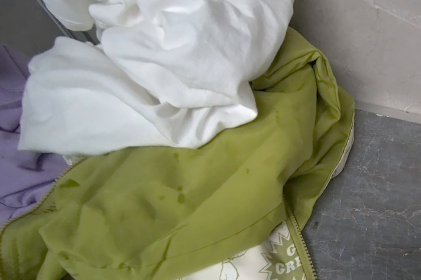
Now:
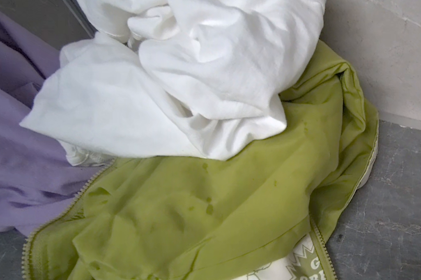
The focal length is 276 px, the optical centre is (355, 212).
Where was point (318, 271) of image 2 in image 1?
[294, 257]
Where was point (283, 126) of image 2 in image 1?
[254, 114]
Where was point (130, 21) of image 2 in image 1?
[92, 8]
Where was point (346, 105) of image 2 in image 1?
[320, 93]
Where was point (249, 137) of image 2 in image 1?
[220, 125]
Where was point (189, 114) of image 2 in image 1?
[156, 102]
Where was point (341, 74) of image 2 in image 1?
[313, 62]
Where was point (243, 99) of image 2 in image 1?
[211, 86]
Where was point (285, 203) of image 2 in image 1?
[257, 191]
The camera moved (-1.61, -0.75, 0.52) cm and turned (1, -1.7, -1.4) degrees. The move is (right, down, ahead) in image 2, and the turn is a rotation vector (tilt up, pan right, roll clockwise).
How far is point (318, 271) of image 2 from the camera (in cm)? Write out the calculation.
In image 1: (294, 257)
Lens distortion: small, but non-square pixels can throw off triangulation
Estimated depth ≈ 24.6 cm
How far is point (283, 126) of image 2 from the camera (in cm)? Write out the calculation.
In image 1: (254, 114)
Lens distortion: small, but non-square pixels can throw off triangulation
Estimated depth ≈ 22.9 cm
